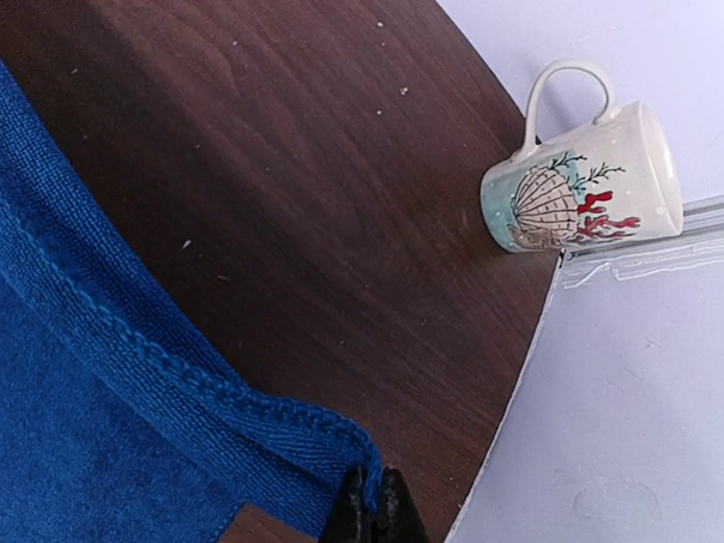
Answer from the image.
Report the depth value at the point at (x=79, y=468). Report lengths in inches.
5
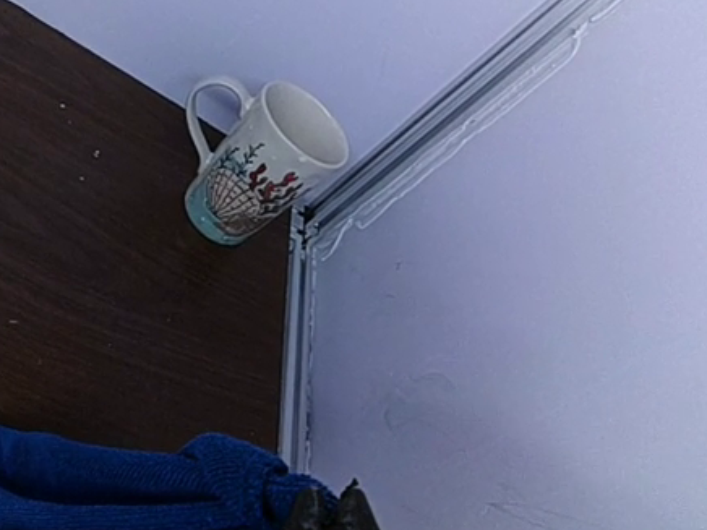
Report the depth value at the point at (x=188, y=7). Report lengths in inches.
19
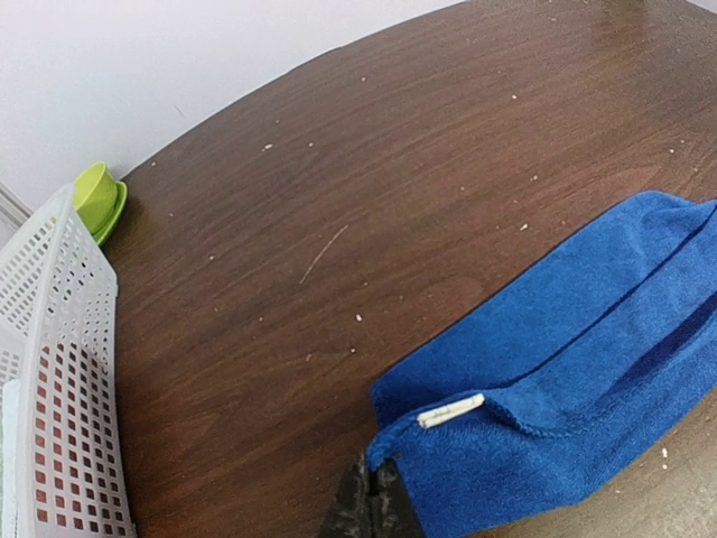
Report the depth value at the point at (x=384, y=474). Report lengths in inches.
3
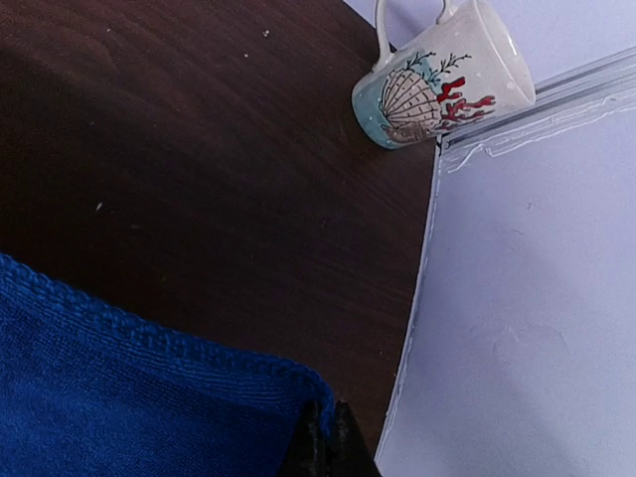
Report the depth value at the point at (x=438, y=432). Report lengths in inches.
10
